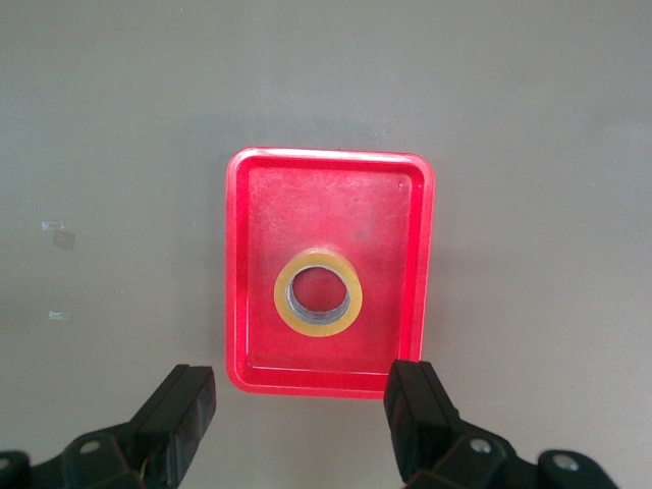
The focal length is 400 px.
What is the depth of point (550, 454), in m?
0.121
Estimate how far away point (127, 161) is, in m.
0.536
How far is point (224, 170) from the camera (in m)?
0.534
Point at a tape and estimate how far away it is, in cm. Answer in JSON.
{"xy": [318, 326], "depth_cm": 51.4}
